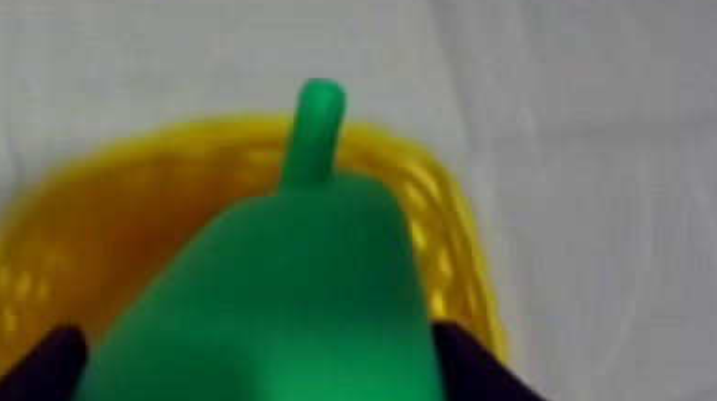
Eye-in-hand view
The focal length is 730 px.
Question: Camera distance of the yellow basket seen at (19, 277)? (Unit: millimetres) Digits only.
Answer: 216

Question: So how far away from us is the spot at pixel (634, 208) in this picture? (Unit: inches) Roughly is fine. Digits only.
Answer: 16

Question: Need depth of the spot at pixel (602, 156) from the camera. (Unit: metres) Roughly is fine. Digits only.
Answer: 0.42

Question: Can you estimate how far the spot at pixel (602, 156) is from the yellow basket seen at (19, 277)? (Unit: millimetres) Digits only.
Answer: 333

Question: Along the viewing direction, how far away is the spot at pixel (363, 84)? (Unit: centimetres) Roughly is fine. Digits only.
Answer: 38

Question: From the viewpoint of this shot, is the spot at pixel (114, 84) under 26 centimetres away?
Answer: nope

